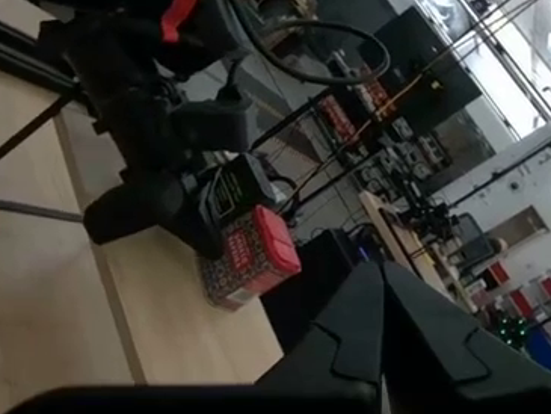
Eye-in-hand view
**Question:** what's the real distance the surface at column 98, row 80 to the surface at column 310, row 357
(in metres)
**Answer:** 0.351 metres

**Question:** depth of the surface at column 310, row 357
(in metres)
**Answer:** 0.064 metres

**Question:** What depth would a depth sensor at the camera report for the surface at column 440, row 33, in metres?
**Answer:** 2.651 metres

